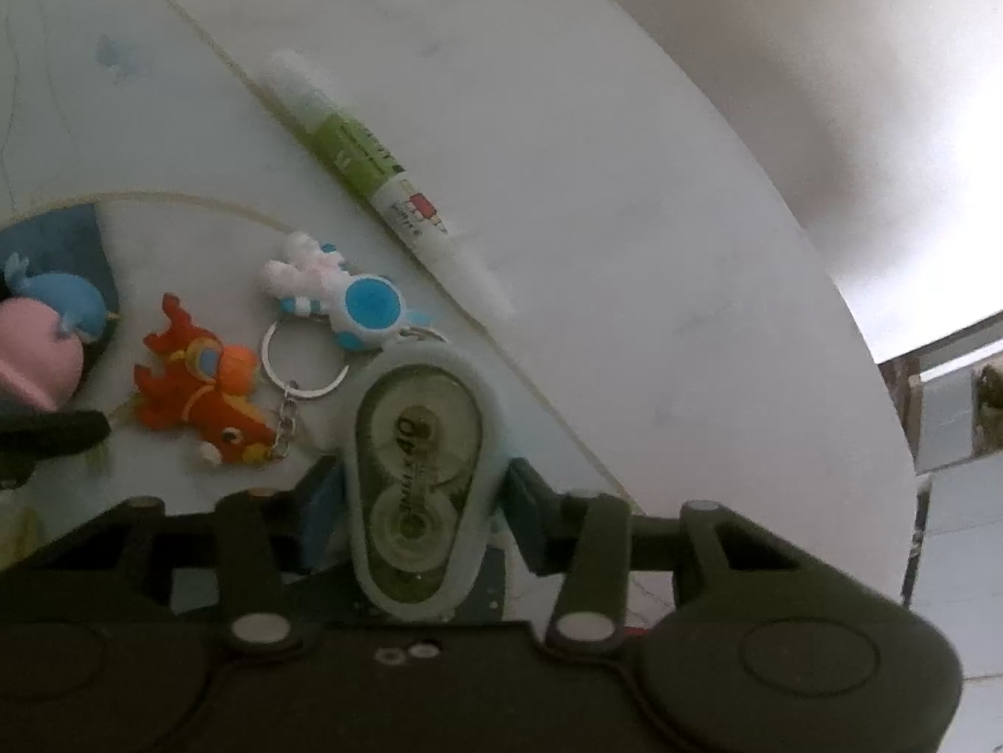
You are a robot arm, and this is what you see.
Operator: If the red creature keychain and the pink toy were swept leftward together in the camera's view, which of the red creature keychain or the pink toy would be at the back, liable to be bumped from behind?
Robot: the red creature keychain
Operator: If you cut the photo vertically between the pink toy and the red creature keychain, would the red creature keychain be on the right-hand piece?
Robot: yes
